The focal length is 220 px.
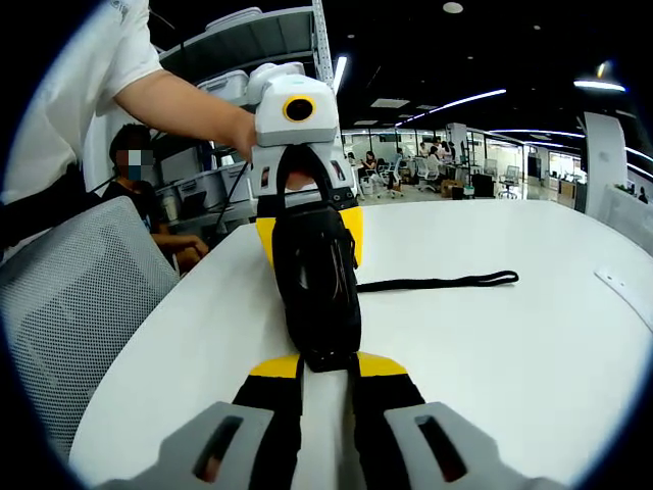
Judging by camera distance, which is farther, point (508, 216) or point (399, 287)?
point (508, 216)

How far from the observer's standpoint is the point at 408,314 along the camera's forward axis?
0.501 ft

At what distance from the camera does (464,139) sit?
444.2 centimetres

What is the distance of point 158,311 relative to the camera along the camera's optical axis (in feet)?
0.595

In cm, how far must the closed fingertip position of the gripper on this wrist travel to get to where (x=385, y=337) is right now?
3.5

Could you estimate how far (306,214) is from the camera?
0.432 ft

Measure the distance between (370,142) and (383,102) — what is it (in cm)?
122.2

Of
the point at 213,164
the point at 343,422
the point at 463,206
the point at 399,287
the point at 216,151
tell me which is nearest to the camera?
the point at 343,422

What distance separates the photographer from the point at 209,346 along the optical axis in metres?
0.138

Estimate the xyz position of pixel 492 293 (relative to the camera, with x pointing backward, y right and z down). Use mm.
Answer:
(-152, 146, 36)

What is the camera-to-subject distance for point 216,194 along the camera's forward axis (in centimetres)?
120.7

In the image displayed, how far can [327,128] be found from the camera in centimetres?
17.6

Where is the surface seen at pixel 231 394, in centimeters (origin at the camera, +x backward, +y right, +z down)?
(-10.0, -6.0, 8.5)

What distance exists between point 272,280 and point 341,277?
0.130 m

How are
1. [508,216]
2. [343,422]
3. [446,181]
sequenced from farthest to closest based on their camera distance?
[446,181] → [508,216] → [343,422]

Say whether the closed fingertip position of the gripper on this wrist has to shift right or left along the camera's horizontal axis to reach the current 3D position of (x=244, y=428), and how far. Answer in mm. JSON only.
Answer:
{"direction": "left", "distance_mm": 30}

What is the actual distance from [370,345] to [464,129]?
661.0 centimetres

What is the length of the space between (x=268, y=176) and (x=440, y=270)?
0.192 meters

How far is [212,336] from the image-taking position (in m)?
0.149

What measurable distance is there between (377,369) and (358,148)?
6.075 m

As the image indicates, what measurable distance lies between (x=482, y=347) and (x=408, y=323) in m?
0.059

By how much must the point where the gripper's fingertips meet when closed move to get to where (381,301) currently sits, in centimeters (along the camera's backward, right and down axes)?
(-4.8, 3.8, -2.1)

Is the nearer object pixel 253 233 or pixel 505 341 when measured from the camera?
pixel 505 341

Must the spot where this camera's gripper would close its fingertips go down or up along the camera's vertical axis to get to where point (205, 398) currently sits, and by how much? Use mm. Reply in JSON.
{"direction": "down", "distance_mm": 28}

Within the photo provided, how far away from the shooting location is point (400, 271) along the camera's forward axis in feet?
0.703

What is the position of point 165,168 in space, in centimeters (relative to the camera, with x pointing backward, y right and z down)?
(-163.6, -171.9, -88.0)

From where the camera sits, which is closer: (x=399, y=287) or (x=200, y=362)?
(x=200, y=362)
